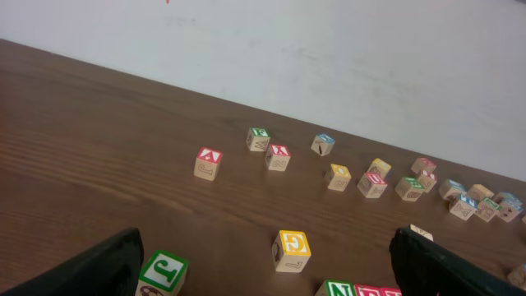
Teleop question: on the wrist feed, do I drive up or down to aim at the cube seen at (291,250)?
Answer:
down
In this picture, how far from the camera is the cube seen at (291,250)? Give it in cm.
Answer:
27.2
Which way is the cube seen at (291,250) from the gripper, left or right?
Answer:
right
